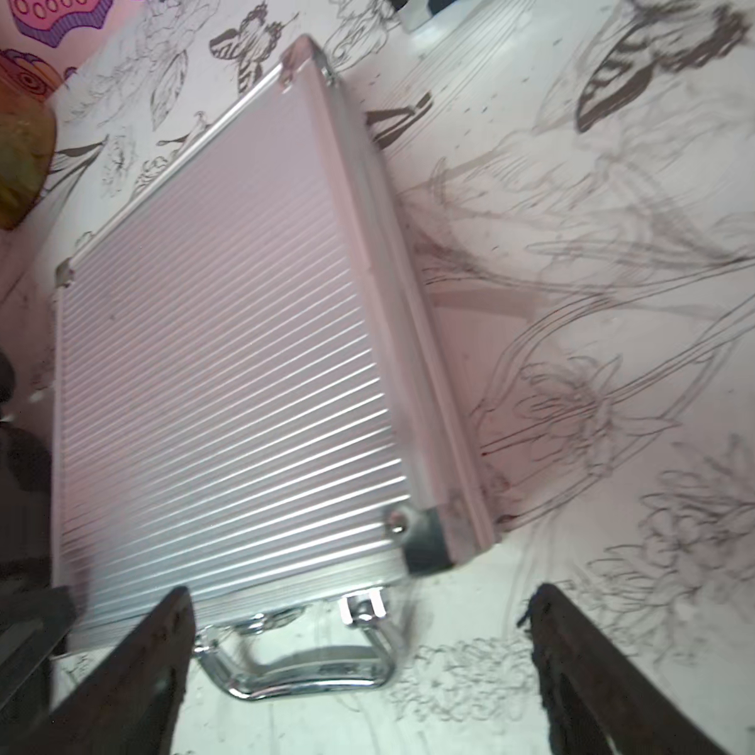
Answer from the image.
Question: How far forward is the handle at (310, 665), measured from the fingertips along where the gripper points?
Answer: roughly 56 mm

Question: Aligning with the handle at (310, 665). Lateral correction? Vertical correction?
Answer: left by 24 mm, then down by 115 mm

